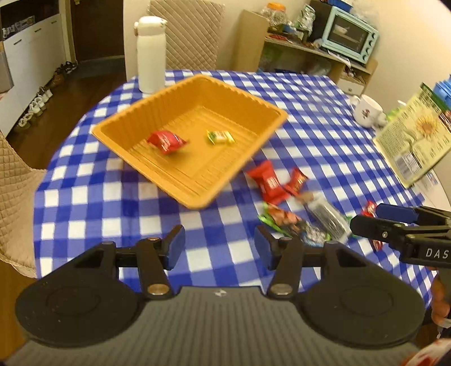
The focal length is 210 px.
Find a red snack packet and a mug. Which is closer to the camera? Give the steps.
Red snack packet: pixel (165, 140), depth ≈ 31.8 cm
Mug: pixel (367, 109), depth ≈ 49.8 cm
Comparison: 31.8 < 49.8
Answer: red snack packet
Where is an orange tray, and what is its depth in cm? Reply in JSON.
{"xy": [201, 103], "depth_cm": 44.1}
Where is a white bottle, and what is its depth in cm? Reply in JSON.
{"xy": [151, 28], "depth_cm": 33.8}
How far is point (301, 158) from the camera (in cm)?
38.7
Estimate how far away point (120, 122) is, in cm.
30.1
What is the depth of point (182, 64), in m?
1.103
